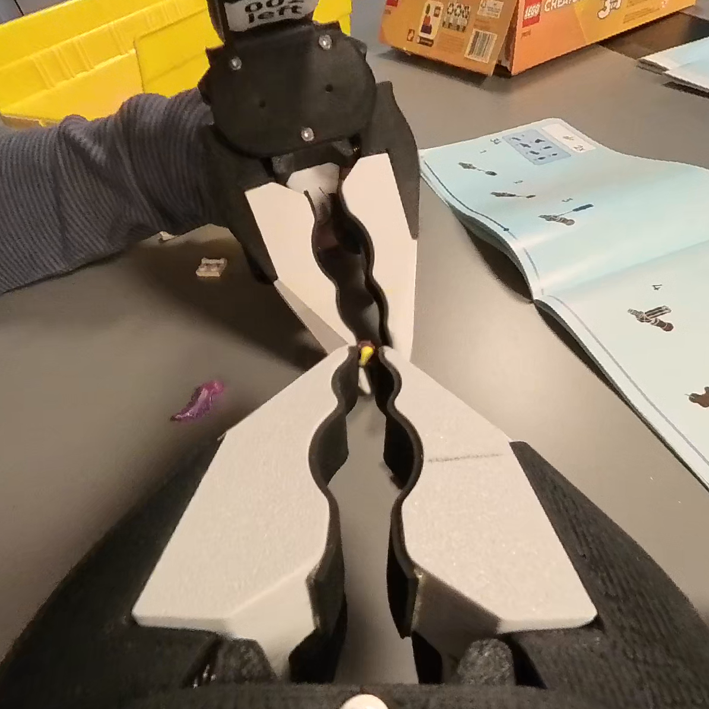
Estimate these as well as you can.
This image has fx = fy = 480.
[request] Depth of the point at (301, 651) from the viewer? Roughly is fine.
[reply] approximately 6 inches
[request] Depth estimate for the point at (632, 384), please. Roughly is fine.
[reply] approximately 8 inches
[request] Do you think the point at (560, 203) or the point at (386, 57) is closer to the camera?
[reply] the point at (560, 203)
[request] Depth reading at the point at (507, 503)? Roughly is fine.
[reply] approximately 3 inches
[request] Tell me which of the point at (305, 494) and the point at (542, 201) sits nearer to the lens.
[reply] the point at (305, 494)
[request] Checking: how far is the point at (507, 503) from the point at (560, 203)? Roughly is fine.
[reply] approximately 10 inches
[request] Estimate, in the real 3D scene, the distance from the point at (386, 57) to the point at (301, 651). Roughly is fine.
[reply] approximately 24 inches
